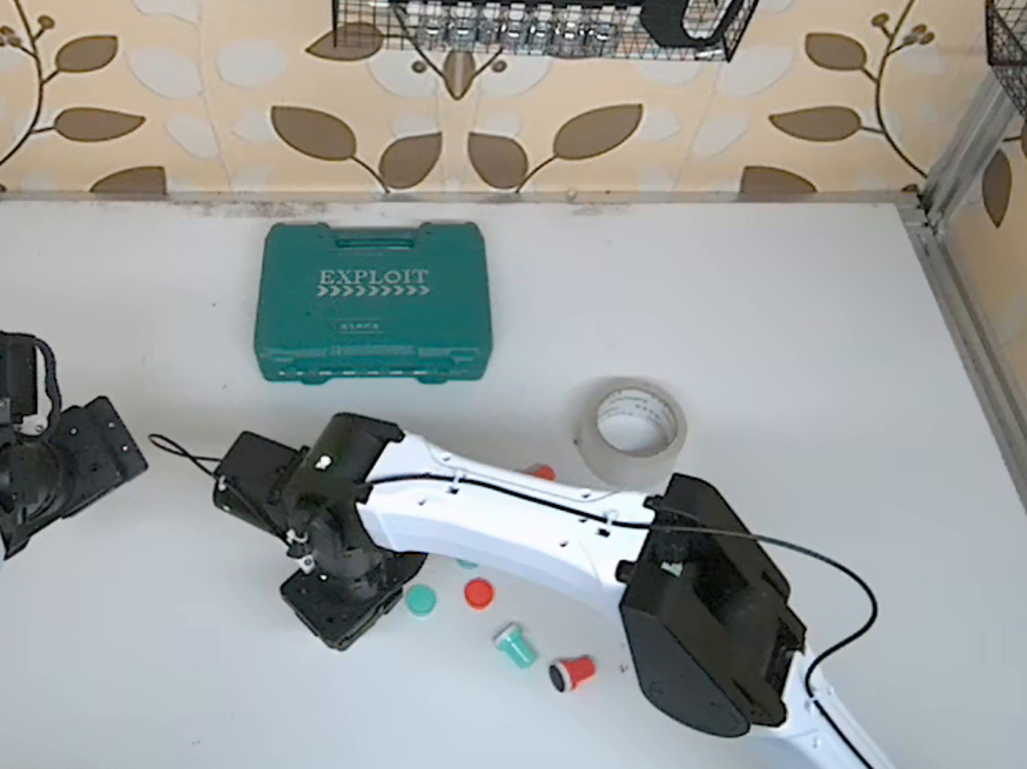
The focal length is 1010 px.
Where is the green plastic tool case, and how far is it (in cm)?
(415, 304), 107.4 cm
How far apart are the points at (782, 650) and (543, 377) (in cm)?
49.4
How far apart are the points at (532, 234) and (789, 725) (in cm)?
69.6
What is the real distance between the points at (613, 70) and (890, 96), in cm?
31.6
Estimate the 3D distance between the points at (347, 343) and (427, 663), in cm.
31.9
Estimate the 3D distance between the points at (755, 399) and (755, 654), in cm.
49.6
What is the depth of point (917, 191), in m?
1.262
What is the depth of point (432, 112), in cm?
117.0
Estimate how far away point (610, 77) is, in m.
1.137
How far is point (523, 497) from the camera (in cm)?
59.5
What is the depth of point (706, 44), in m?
0.906
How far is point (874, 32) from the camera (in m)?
1.082
